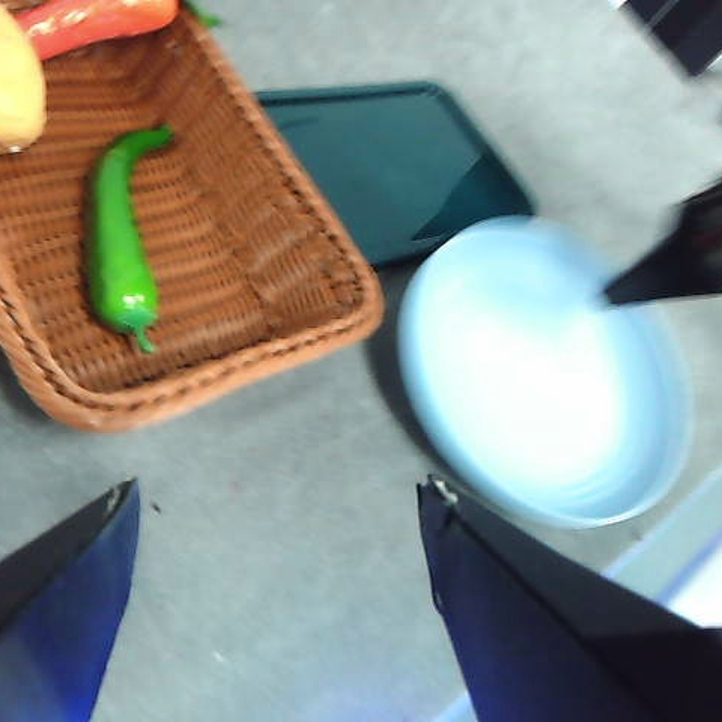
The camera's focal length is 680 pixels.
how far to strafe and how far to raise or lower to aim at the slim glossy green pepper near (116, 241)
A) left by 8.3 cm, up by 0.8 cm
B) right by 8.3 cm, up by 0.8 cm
A
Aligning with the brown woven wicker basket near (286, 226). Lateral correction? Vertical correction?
right by 0.3 cm, up by 0.8 cm
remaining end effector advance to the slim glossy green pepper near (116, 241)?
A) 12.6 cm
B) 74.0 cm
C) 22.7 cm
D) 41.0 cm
C
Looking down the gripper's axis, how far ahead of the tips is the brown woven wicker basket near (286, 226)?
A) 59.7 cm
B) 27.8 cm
B
